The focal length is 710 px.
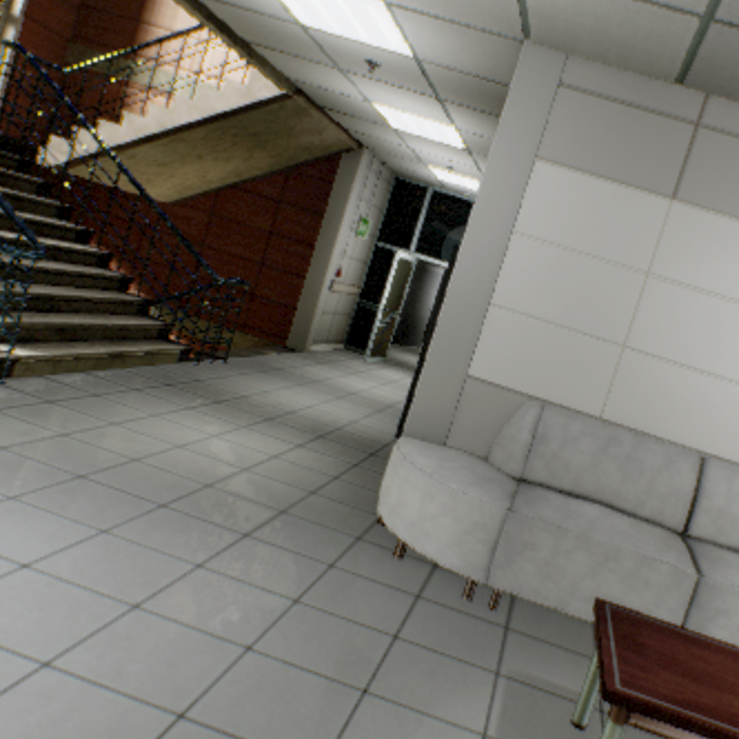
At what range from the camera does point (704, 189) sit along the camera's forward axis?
4.20 metres

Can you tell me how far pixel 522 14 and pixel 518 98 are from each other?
1.74ft

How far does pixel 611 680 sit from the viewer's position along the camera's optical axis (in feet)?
7.54

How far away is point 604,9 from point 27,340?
509cm

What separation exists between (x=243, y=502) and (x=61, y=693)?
81.0 inches

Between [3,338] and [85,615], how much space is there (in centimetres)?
373

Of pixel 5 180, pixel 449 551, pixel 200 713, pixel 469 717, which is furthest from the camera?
pixel 5 180

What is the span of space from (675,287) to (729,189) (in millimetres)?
702

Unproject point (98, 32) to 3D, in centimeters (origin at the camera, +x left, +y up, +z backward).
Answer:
(409, 531, -1206)

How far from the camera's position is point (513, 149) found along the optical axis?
450 cm

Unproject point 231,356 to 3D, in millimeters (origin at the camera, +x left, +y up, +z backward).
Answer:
(1614, 177, -9345)

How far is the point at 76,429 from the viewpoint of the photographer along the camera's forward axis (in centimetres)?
512

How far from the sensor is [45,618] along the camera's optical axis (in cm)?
293

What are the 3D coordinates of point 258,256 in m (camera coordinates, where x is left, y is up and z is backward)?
(1.61, 1.77, -11.54)

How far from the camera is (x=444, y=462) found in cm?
422

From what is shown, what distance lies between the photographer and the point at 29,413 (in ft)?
17.0

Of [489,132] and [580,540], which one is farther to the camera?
[489,132]

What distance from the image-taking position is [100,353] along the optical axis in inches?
265

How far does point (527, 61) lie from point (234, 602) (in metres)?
3.60

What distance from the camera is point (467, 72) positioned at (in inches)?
217

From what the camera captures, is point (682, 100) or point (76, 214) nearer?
point (682, 100)

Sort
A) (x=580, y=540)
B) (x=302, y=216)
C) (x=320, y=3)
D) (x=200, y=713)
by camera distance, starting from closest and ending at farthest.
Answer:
(x=200, y=713)
(x=580, y=540)
(x=320, y=3)
(x=302, y=216)

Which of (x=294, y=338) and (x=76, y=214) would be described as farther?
(x=76, y=214)
